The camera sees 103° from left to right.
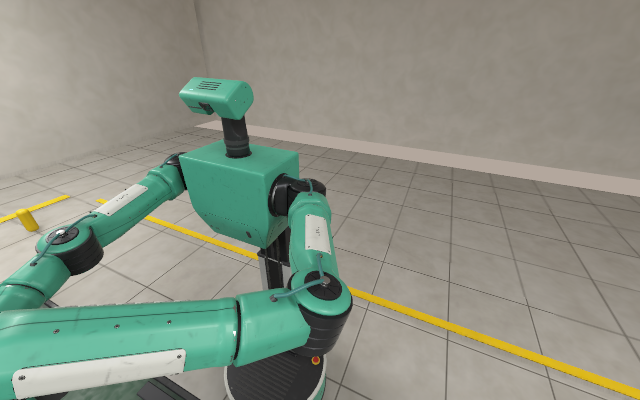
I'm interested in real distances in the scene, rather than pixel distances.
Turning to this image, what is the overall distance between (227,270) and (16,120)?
182.32 inches

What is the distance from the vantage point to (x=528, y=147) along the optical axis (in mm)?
4785

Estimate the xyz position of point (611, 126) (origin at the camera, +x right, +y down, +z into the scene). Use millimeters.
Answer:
(4738, -1195, 4198)

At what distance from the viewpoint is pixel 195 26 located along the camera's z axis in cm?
643.0

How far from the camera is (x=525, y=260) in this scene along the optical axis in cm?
260.6

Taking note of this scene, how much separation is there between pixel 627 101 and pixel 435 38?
10.123ft

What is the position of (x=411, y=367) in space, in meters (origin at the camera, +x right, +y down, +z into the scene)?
(0.604, 1.105, 1.704)

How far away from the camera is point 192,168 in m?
0.794

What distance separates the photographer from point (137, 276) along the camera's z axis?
2.355m

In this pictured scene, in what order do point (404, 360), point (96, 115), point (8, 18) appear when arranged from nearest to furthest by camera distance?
point (404, 360)
point (8, 18)
point (96, 115)

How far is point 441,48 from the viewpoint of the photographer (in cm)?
466.6

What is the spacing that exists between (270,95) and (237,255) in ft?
16.674

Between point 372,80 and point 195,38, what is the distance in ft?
15.247

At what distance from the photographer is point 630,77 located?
387.5cm

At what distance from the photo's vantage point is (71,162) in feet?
15.368

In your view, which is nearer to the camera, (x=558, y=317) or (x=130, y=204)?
(x=130, y=204)

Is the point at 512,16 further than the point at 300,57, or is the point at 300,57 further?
the point at 300,57

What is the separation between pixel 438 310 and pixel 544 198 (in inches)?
117.02

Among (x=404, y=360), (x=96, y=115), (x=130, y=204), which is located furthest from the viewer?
(x=96, y=115)

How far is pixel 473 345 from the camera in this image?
72.37 inches

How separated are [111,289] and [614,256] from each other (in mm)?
4871

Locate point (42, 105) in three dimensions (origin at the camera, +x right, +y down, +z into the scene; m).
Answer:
(-4.601, -1.567, 4.281)

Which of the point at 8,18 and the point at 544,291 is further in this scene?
the point at 8,18
